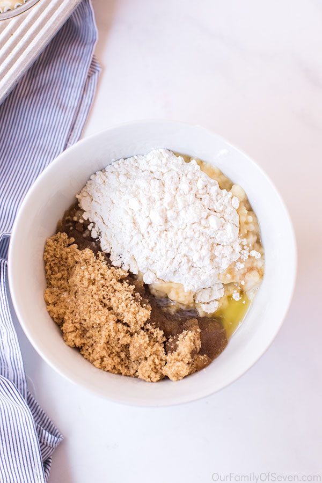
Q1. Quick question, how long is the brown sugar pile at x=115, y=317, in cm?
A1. 14.0 centimetres

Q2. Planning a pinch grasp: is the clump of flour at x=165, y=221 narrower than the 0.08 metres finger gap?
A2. No

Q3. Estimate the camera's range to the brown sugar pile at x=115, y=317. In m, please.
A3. 0.455 metres

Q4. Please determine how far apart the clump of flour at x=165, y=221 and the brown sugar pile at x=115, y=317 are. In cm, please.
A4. 8.2 centimetres

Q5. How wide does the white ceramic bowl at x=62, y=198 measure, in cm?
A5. 21.6 centimetres

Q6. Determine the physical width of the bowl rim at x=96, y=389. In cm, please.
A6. 20.8 centimetres

